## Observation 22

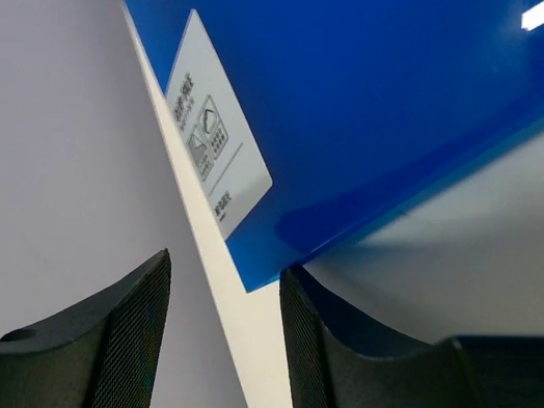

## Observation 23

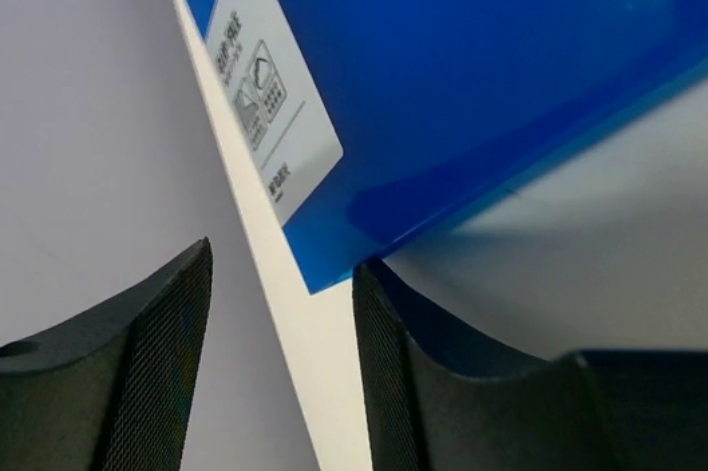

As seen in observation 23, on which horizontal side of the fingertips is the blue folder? right
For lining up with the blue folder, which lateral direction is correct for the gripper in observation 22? right
